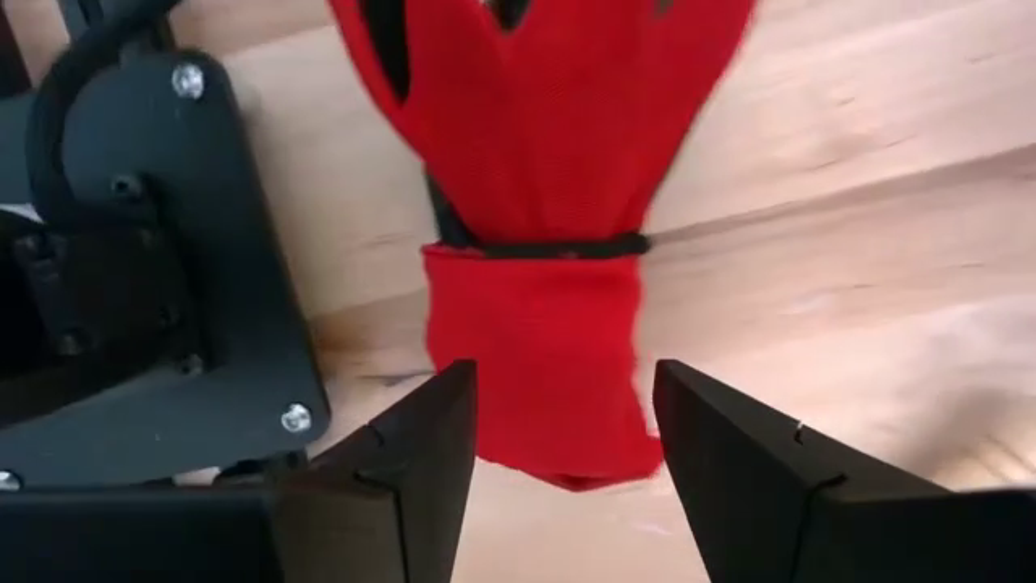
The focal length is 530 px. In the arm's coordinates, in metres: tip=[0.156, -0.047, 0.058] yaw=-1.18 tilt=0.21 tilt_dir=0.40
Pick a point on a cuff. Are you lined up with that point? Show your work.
Cuff: at (534, 381)
Going straight down, the gripper lands at: (557, 340)
Offset right in the picture ~ -0.007 m
Offset up in the picture ~ -0.013 m
Picture right, in the arm's axes = (cos(yaw), sin(yaw)) = (cos(-1.18), sin(-1.18)) = (0.381, -0.925)
Picture up, in the arm's axes = (-sin(yaw), cos(yaw)) = (0.925, 0.381)
Move = offset right * picture right + offset up * picture up = -0.007 * (0.381, -0.925) + (-0.013) * (0.925, 0.381) = (-0.015, 0.002) m
Goal = tip + move = (0.156, -0.047) + (-0.015, 0.002) = (0.141, -0.045) m
Distance to move = sqrt((-0.015)**2 + 0.002**2) = 0.015 m
Lined up (within 0.02 m)? 0.015 < 0.02, so yes
